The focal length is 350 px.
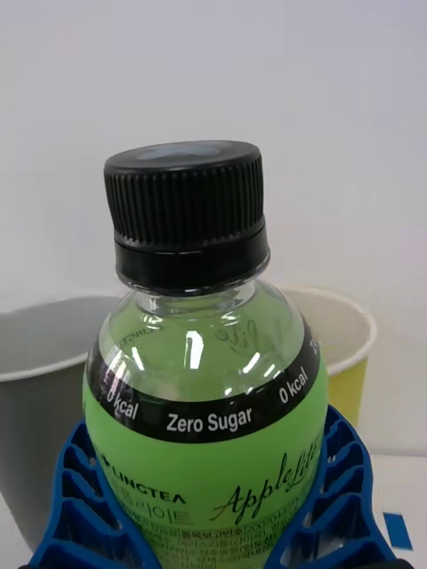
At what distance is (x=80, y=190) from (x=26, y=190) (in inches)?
2.73

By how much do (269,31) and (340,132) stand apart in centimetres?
11.1

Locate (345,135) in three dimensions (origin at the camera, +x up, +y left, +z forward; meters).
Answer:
(0.143, -0.127, 0.330)

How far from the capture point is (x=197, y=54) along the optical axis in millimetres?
330

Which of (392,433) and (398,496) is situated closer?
(398,496)

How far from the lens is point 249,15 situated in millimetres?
313

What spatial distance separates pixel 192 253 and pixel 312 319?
335 millimetres

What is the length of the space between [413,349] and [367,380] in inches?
2.47

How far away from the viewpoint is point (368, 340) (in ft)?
0.861

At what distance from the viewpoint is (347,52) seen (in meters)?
0.308

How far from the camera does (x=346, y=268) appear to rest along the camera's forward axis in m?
0.374

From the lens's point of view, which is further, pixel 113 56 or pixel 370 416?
pixel 370 416

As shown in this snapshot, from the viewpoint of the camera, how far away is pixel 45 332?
0.424 meters

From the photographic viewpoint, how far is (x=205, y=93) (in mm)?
339

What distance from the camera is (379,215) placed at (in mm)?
349

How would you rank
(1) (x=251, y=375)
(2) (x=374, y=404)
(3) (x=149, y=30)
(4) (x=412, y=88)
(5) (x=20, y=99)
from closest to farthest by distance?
(1) (x=251, y=375), (4) (x=412, y=88), (3) (x=149, y=30), (5) (x=20, y=99), (2) (x=374, y=404)

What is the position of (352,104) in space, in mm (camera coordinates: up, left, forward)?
(168, -130, 320)

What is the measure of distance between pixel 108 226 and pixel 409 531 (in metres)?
0.451

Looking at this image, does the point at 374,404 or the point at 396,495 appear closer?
the point at 396,495

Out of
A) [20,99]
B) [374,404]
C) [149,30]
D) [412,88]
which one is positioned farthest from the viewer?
[374,404]

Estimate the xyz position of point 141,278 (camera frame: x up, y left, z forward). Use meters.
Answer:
(0.001, 0.012, 0.059)

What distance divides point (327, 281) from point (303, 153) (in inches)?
5.41

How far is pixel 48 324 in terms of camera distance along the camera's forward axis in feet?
1.403
